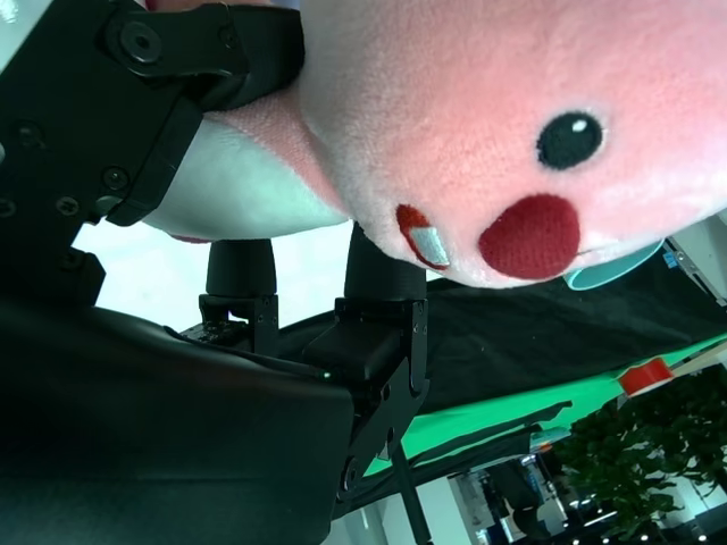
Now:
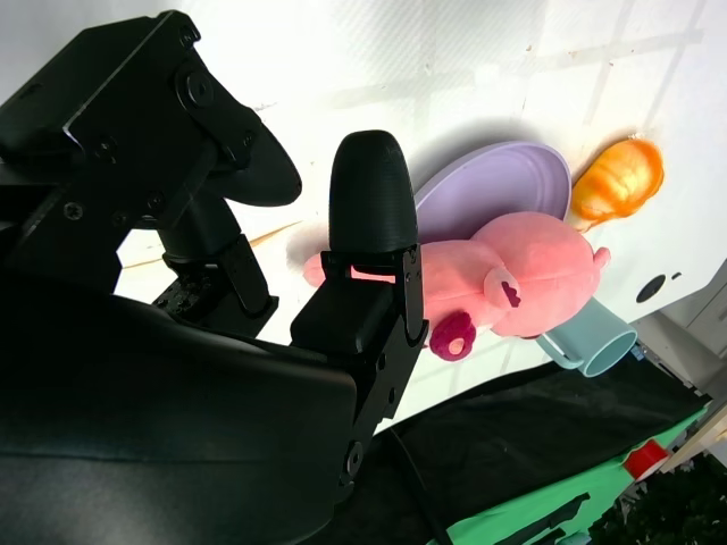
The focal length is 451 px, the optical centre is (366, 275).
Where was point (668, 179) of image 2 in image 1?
out of view
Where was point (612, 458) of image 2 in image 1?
[606, 372]
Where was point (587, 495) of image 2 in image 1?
[570, 403]
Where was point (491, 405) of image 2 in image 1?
[476, 299]
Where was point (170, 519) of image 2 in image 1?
on the gripper
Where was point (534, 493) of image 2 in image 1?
[505, 399]
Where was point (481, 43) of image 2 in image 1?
out of view
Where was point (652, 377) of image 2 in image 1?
[678, 290]
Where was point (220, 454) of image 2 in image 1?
on the gripper
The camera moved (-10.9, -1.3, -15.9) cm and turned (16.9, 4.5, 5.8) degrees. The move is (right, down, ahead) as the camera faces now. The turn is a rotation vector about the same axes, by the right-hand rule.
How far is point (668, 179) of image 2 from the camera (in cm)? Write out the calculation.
In image 1: out of view, so can't triangulate
Depth ≈ 52.4 cm
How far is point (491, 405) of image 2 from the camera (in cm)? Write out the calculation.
In image 1: (476, 299)
Lens distortion: small
Without the rotation = (476, 299) rotated by (-16.9, -4.5, -5.8) degrees = (453, 427)
Parallax in x = 453 - 491 = -38 px
Pixels from centre = 453 - 366 = 87 px
Depth = (focal length · move right - pixels from centre · move ahead) / parallax = (451 · (-10.9) - 87 · (-15.9)) / (-38) = (-4915.9 - (-1383.3)) / (-38) = -3532.6 / (-38) = 93.0 cm
